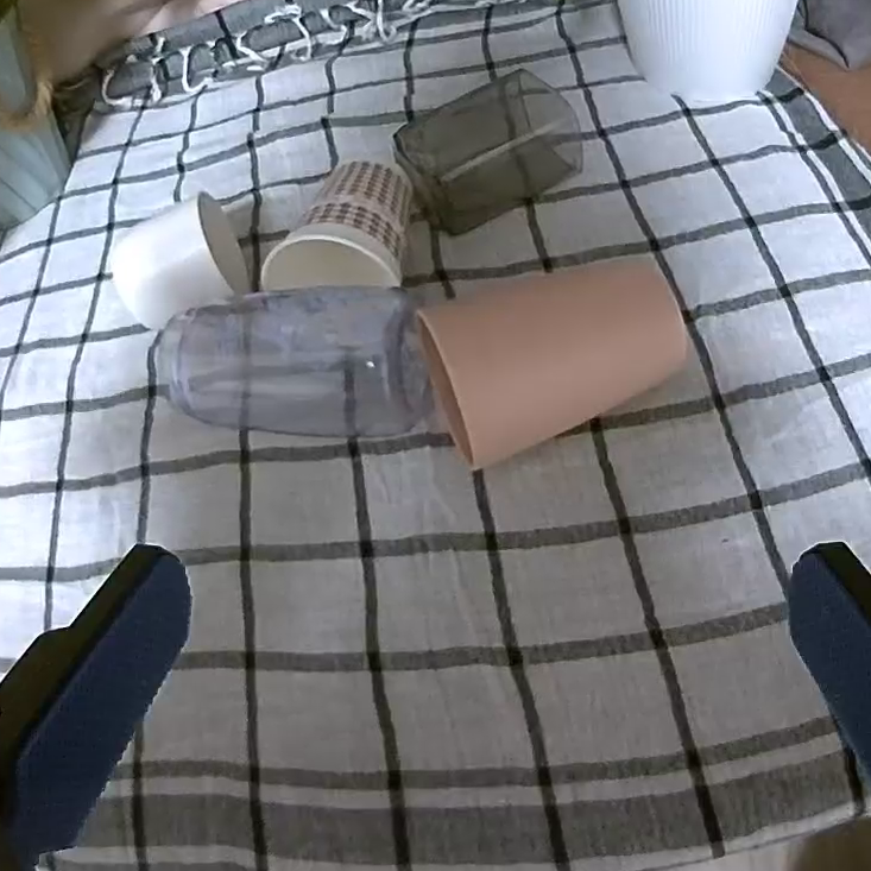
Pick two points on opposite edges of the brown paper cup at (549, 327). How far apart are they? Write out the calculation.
Physical size ≈ 6.5 cm
Edge pixels: (533, 276), (580, 423)
Size in the image = √((580 - 533)² + (423 - 276)²) = 154 px
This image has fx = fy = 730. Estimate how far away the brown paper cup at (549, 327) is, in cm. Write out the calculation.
Depth = focal length × physical size / size in the image = 730 × 6.5 / 154 = 30.8 cm
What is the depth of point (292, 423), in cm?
33.1
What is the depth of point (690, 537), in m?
0.298
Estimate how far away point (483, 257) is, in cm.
41.1
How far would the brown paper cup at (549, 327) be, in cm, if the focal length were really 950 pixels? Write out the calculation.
Depth = focal length × physical size / size in the image = 950 × 6.5 / 154 = 40.1 cm
